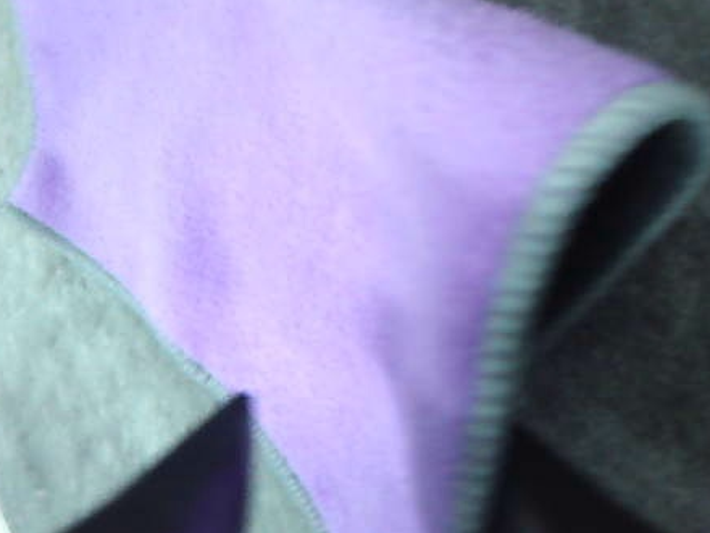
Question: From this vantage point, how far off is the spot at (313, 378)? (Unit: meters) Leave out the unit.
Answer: 0.151

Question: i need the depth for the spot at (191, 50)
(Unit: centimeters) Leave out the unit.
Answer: 18.3

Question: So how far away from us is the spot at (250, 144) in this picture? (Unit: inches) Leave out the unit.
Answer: 6.6

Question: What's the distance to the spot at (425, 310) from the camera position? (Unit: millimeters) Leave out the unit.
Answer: 115

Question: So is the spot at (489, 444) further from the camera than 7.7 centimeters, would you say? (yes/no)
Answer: yes

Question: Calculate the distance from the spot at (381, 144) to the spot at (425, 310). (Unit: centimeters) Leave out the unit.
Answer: 2.9

